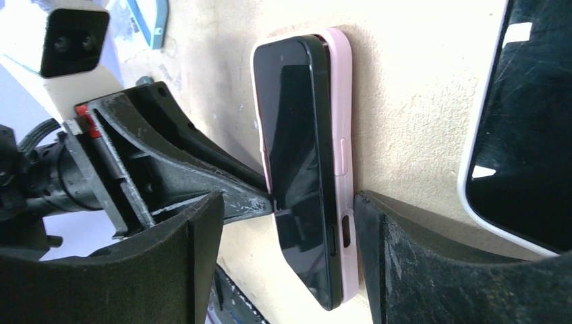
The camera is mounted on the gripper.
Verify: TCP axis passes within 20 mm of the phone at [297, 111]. No.
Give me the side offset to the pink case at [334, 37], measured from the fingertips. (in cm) right by 2
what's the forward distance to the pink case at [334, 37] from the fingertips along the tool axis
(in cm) 4
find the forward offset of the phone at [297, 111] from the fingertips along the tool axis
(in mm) 26
